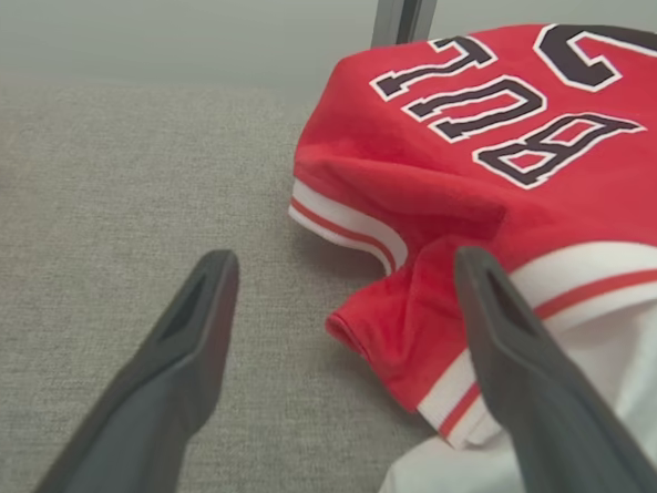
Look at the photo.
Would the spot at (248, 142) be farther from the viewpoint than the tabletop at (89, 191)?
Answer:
yes
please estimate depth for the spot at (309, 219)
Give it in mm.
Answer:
212 mm
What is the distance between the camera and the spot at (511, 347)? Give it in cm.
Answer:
7.9 cm
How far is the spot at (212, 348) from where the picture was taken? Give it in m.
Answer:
0.087 m
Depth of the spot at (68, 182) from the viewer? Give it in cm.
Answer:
25.8 cm
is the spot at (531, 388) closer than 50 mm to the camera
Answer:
no
